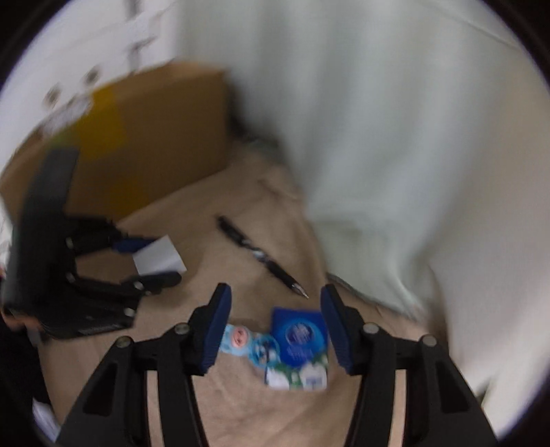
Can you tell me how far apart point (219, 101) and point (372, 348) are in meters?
0.274

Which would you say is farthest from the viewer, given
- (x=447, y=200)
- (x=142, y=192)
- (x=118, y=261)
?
(x=142, y=192)

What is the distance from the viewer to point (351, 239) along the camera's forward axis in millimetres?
246

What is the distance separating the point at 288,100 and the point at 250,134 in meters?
0.176

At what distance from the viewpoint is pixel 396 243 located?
0.684ft

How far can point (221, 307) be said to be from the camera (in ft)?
0.326

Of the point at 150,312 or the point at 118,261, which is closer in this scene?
the point at 150,312

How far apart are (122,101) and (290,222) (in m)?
0.247

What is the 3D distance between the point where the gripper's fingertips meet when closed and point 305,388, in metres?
0.092

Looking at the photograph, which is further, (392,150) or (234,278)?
(234,278)

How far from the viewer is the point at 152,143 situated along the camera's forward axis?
7.88 inches

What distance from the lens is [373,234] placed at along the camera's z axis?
0.224m

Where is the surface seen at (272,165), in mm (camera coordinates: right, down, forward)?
(-4, -112, 343)

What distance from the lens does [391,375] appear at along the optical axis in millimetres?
48

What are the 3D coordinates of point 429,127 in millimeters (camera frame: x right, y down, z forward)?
(126, -85, 121)

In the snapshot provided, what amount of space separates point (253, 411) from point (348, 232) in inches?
8.69

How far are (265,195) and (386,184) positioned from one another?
169 millimetres

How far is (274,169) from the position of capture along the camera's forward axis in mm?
337

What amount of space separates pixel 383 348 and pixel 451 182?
15.8cm

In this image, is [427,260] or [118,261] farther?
[118,261]

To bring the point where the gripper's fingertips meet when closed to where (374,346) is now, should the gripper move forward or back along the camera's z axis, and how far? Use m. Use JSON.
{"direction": "back", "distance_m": 0.066}

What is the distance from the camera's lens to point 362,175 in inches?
7.75

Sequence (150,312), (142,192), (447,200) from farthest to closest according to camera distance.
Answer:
(142,192), (150,312), (447,200)

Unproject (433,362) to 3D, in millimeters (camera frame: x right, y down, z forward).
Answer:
(57, 47, 49)

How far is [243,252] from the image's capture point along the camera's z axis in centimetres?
23.9

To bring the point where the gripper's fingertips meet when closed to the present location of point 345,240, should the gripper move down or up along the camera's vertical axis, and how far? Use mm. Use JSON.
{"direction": "up", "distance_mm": 26}

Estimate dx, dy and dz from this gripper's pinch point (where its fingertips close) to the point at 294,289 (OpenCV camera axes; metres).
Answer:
(0.019, 0.022, 0.083)
